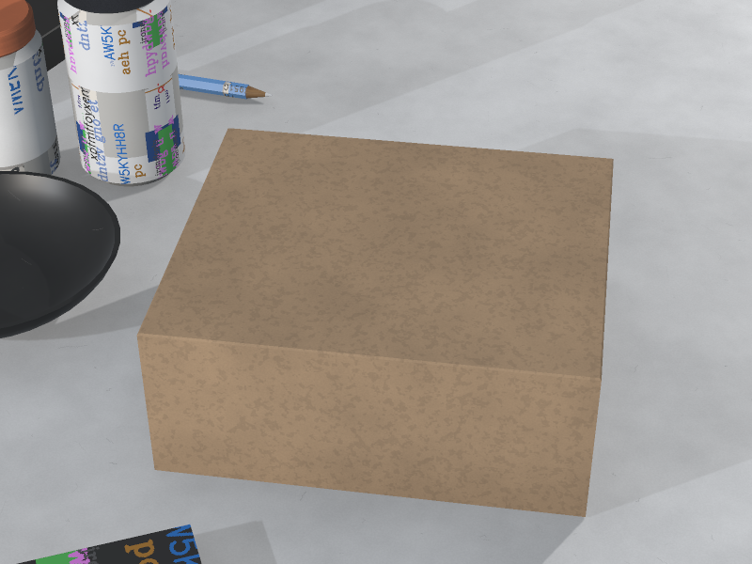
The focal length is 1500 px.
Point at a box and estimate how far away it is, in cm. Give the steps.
Pixel: (385, 321)
Edges: (156, 290), (603, 338)
Span in pixels = √((603 - 156)² + (338 - 290)²) = 450 px
Real span ≈ 19.7 cm
Depth = focal length · real span / span in pixels = 1500 · 19.7 / 450 = 65.7 cm
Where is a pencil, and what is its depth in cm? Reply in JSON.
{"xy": [219, 87], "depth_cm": 95.3}
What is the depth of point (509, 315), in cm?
65.0
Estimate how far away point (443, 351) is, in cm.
63.1
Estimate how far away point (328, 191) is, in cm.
72.6
